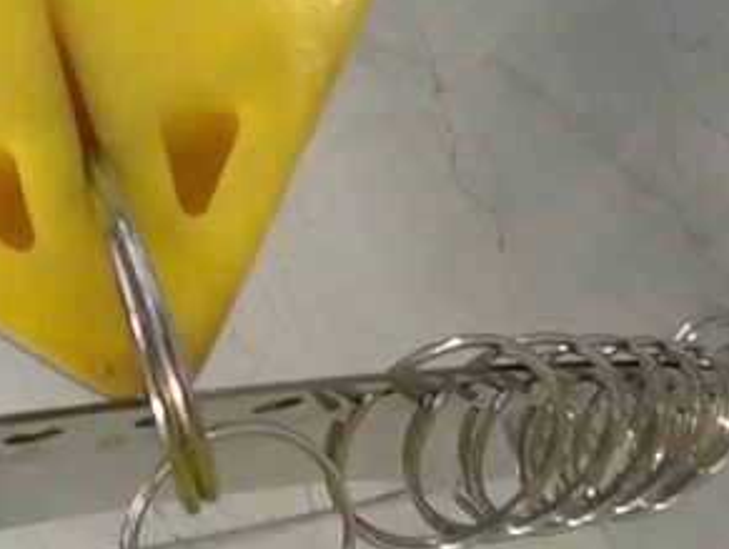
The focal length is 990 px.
Can you tell how far the point at 469,176 is from the camera, in centimeters? Digits only.
26.2
Report the depth value at the point at 81,522. (in centimeters) Digits only.
21.6
What's the difference between how far the point at 594,61 is and how far the point at 707,485 is from the camera, in centimeters? Digits only.
5.3
